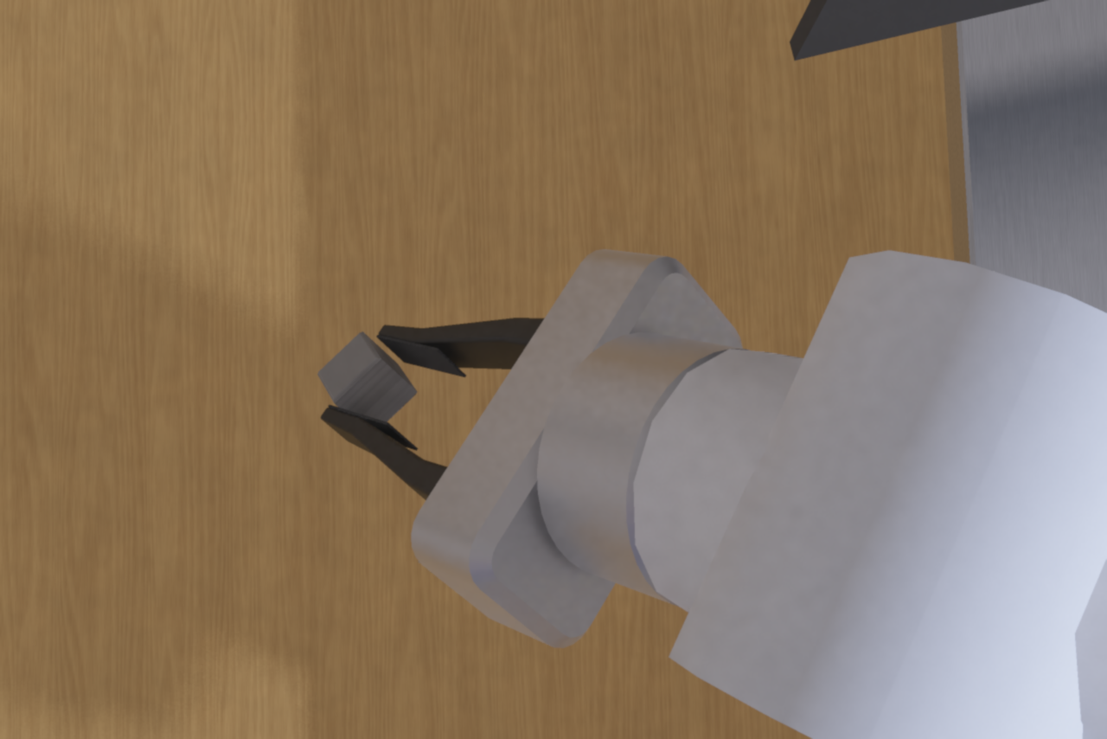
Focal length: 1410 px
viewer distance to the spot at pixel <970, 148> - 64.6 cm.
viewer distance to the cube at <367, 380> - 51.5 cm.
viewer distance to the spot at pixel <983, 45> - 65.1 cm.
viewer distance to the spot at pixel <630, 219> - 133.8 cm.
viewer distance to the spot at pixel <296, 435> - 131.7 cm.
viewer distance to the spot at pixel <936, 73> - 135.2 cm.
distance from camera to the spot at pixel <413, 130> - 134.6 cm.
